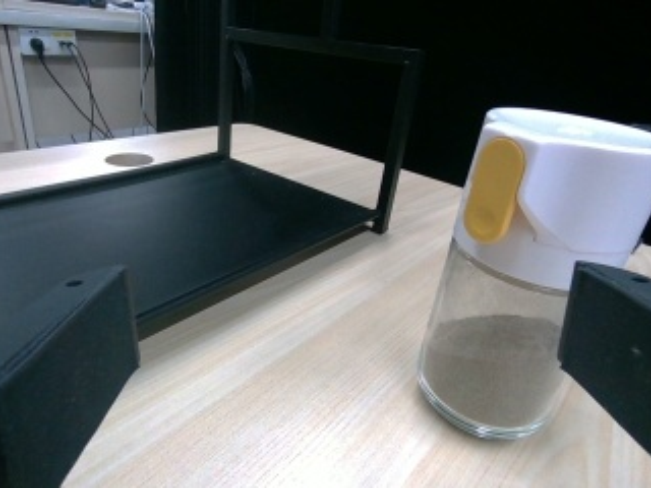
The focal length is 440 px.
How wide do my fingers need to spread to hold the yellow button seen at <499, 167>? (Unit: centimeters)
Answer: Around 1.2 cm.
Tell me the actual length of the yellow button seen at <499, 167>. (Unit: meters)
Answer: Around 0.027 m.
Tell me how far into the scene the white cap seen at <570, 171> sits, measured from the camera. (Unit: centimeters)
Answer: Around 10.7 cm.
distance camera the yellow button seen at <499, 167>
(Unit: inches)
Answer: Around 4.4 in.
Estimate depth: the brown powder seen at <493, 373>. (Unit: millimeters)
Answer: Around 145 mm.
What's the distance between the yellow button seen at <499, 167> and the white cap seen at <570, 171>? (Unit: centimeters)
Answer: Around 1.6 cm.
